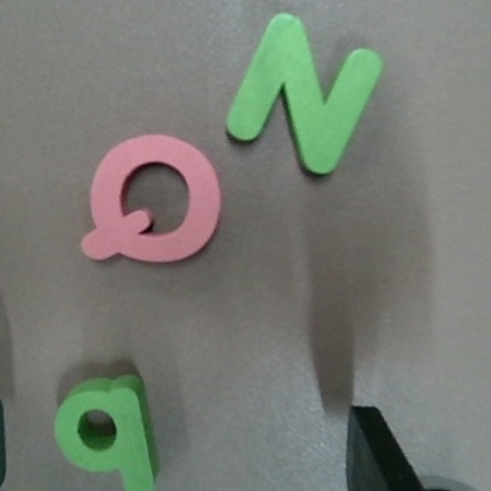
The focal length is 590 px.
The gripper backs away from the pink letter near (121,232) by moving to the right.
As the camera sees it, getting the green letter near (280,70) to the pink letter near (121,232) takes a move of 3.9 cm to the left, 3.9 cm down and 0.7 cm forward.
